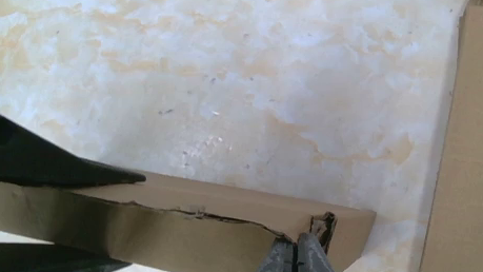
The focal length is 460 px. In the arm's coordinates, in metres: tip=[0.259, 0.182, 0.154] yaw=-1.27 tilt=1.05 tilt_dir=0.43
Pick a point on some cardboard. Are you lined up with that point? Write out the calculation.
Cardboard: at (193, 228)
Spot straight below the gripper: (352, 250)
Gap right in the image ≈ -0.039 m
Gap up in the image ≈ 0.006 m
Image right, in the arm's axes = (cos(yaw), sin(yaw)) = (cos(-1.27), sin(-1.27)) = (0.296, -0.955)
Image up, in the arm's axes = (-sin(yaw), cos(yaw)) = (0.955, 0.296)
Move = gap right × image right + gap up × image up = -0.039 × (0.296, -0.955) + 0.006 × (0.955, 0.296) = (-0.006, 0.039) m
New position = tip + move = (0.259, 0.182) + (-0.006, 0.039) = (0.253, 0.221) m
Length of the move = √((-0.006)² + 0.039²) = 0.039 m
Lined up (within 0.02 m)? 0.039 ≥ 0.02, so no
